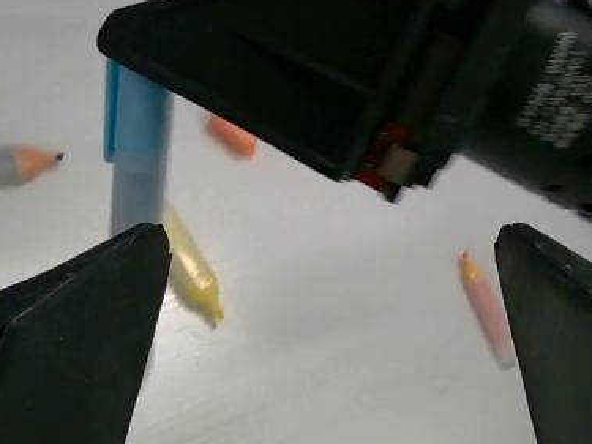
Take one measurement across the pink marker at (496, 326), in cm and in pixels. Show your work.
Physical size: about 10.4 cm
Edges: (464, 255), (514, 366)
Apparent size = sqrt((514 - 464)^2 + (366 - 255)^2) = 122 px
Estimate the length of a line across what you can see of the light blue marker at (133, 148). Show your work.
Physical size: about 1.9 cm
Edges: (104, 148), (167, 149)
Apparent size = sqrt((167 - 104)^2 + (149 - 148)^2) = 63 px
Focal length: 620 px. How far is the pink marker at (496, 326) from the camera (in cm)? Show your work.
Distance = focal length * physical size / apparent size = 620 * 10.4 / 122 = 52.9 cm
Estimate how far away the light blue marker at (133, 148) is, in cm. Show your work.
Distance = focal length * physical size / apparent size = 620 * 1.9 / 63 = 18.7 cm
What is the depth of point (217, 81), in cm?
16.7
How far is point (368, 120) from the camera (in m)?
0.16
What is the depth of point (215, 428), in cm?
36.5
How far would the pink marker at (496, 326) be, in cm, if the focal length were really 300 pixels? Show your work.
Distance = focal length * physical size / apparent size = 300 * 10.4 / 122 = 25.6 cm
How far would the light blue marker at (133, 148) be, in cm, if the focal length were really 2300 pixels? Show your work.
Distance = focal length * physical size / apparent size = 2300 * 1.9 / 63 = 69.4 cm
